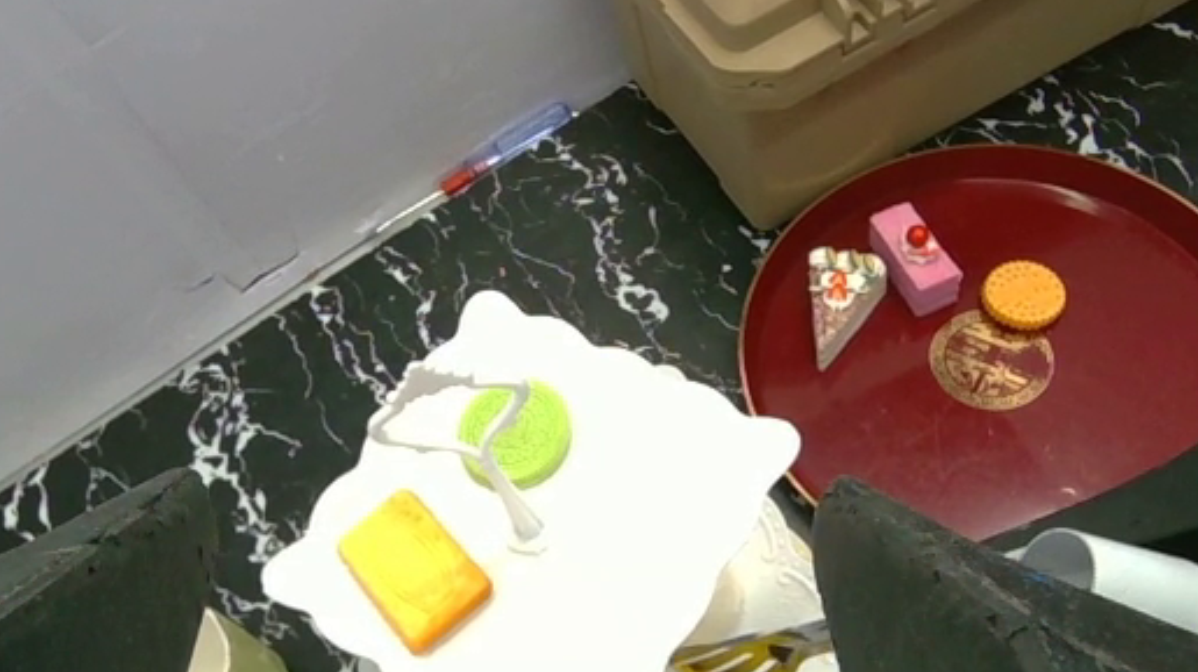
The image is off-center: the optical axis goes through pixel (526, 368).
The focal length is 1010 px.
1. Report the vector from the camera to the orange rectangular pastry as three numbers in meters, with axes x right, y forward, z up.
-0.039, 0.358, -0.073
